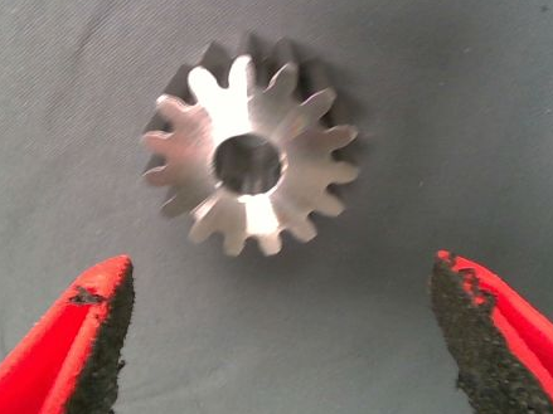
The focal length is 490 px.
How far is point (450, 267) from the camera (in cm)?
8.6
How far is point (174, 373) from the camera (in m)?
0.176
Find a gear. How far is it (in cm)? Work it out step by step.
Location: (250, 165)
Opposite edges: (246, 55), (252, 235)
Span in the image = sqrt((252 - 246)^2 + (235 - 55)^2) = 180 px
Actual span ≈ 4.4 cm
Distance = focal length * actual span / span in the image = 490 * 4.4 / 180 = 12.0 cm
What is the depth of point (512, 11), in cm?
12.4
